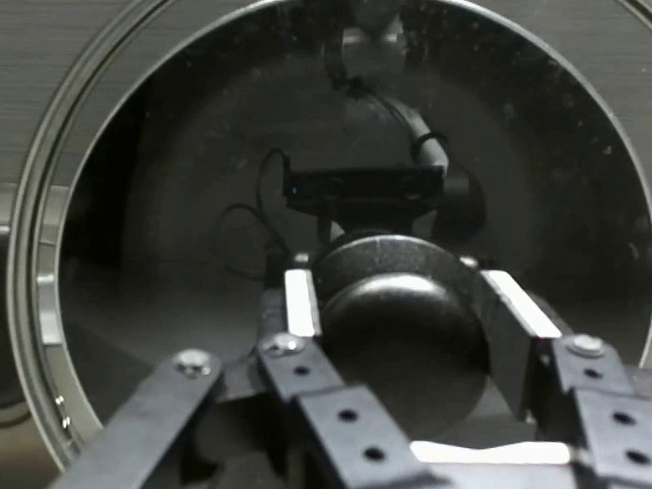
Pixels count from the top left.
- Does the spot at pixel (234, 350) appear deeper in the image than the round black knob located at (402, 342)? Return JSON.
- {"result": true}
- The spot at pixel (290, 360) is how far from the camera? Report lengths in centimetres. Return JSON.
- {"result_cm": 12.0}
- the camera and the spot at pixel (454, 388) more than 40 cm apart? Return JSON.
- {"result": false}
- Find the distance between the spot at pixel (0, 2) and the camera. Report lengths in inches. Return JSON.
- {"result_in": 12.6}
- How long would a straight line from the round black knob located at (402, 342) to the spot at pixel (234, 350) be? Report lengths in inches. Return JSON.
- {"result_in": 3.7}
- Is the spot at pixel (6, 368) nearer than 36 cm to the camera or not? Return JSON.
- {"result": true}
